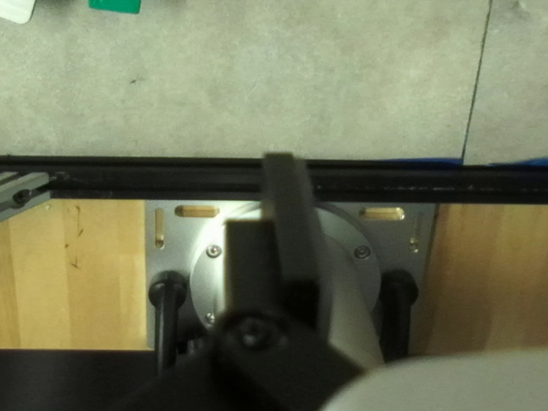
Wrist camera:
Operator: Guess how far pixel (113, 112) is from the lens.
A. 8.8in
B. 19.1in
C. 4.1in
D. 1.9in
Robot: B
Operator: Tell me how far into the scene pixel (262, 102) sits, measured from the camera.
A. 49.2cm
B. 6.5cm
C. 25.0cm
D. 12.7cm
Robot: A
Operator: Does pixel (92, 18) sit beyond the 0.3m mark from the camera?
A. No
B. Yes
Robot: B
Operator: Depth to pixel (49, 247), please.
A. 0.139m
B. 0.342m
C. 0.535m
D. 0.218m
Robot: C
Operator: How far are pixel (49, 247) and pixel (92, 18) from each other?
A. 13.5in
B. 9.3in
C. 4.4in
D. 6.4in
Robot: D
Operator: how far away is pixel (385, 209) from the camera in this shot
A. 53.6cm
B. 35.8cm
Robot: A
